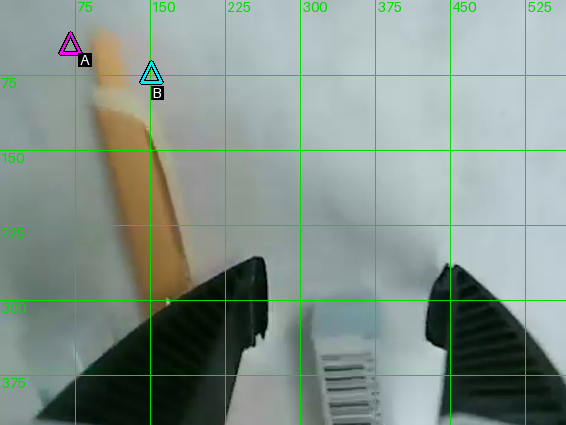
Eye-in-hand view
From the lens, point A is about 5in away.
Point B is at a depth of 5in.
